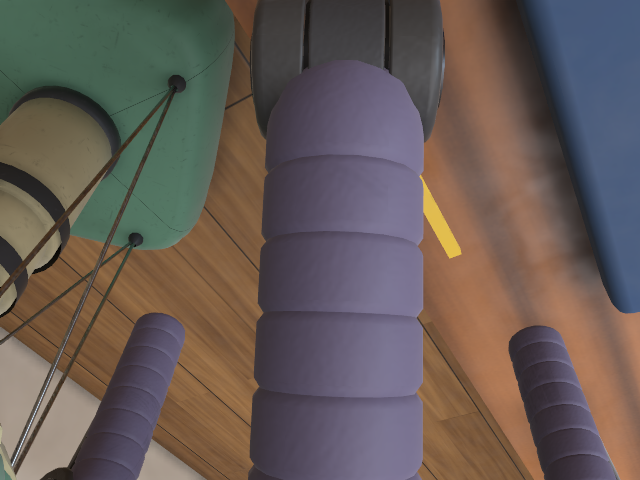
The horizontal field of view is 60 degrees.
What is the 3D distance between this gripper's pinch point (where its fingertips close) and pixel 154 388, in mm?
57

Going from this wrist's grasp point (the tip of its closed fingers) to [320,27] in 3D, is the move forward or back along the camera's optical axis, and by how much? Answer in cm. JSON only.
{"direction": "back", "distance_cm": 8.7}

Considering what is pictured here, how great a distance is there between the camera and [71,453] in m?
1.63

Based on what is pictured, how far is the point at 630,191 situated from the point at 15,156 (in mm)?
729

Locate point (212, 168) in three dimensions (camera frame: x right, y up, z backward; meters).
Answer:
(-0.209, 0.139, -1.084)

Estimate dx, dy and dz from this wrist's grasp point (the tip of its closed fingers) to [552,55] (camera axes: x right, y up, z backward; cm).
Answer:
(8.0, 7.0, -7.3)

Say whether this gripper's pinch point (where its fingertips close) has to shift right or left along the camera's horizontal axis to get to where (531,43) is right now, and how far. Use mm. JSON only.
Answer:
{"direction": "right", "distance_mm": 76}

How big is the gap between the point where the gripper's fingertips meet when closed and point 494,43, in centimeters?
14.7

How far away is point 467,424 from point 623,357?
1.52 meters

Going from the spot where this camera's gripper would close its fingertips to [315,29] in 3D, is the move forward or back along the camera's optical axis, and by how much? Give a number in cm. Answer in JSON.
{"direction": "back", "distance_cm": 8.7}

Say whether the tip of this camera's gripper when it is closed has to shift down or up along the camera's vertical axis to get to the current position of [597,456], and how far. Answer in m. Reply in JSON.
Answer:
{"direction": "down", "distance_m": 0.043}

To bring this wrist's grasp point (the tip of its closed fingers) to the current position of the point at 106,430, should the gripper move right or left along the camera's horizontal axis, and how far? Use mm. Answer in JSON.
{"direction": "left", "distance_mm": 53}

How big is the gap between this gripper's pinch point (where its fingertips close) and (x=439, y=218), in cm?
12.9

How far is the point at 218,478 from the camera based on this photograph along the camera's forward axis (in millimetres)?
2081

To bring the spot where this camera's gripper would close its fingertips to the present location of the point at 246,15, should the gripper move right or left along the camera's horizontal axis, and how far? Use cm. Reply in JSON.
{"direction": "left", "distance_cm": 3.7}

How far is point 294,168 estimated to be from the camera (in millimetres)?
43

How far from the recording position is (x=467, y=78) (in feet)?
0.80

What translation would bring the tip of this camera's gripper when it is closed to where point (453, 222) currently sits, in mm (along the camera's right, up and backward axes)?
(64, 12, -162)

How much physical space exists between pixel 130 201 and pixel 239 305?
532mm

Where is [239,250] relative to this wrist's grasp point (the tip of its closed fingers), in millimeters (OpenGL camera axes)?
(-200, -23, -1205)
